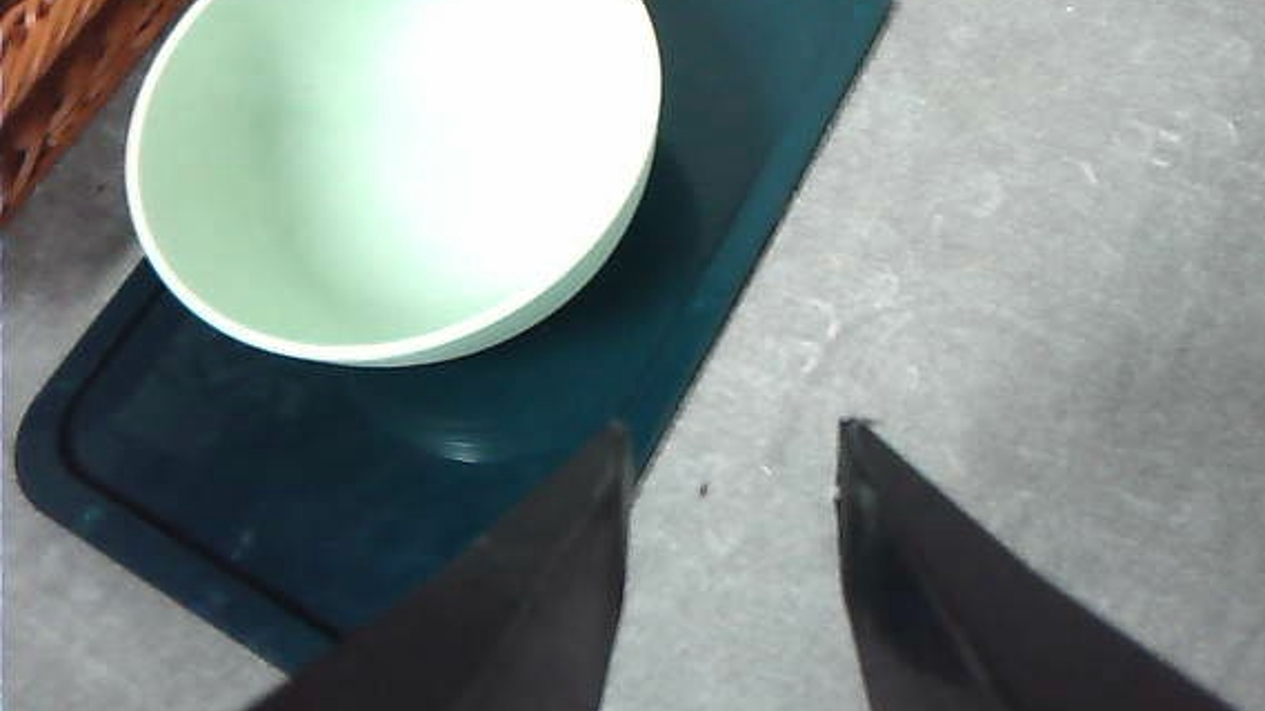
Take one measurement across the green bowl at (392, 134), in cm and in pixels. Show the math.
Real size ≈ 13.4 cm
Opposite edges: (132, 128), (654, 128)
Apparent size = 654 - 132 = 522 px
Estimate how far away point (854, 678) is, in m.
0.25
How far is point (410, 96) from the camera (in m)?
0.31
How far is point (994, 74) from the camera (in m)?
0.32
